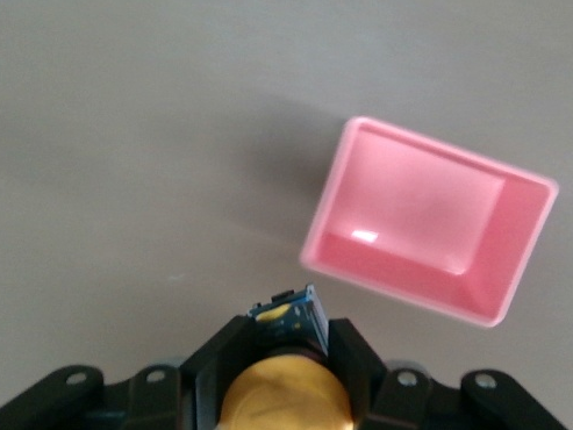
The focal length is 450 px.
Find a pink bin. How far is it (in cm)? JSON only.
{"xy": [423, 221], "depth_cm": 37.2}
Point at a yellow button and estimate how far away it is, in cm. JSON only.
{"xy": [287, 406], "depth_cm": 12.7}
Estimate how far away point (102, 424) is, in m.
0.10
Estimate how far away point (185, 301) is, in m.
0.39
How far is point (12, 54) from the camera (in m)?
0.36
